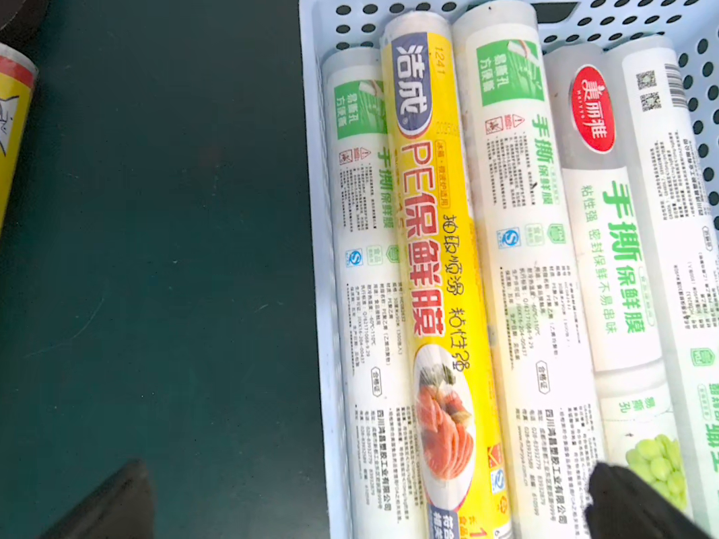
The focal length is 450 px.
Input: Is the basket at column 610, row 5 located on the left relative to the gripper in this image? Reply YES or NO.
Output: NO.
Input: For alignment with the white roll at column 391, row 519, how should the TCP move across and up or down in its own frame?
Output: Move the gripper 0.6cm right and 12.5cm down.
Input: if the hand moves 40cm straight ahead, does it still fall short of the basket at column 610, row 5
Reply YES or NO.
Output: NO.
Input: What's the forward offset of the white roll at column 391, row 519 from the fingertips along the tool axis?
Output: Roughly 7.5cm ahead of the tips.
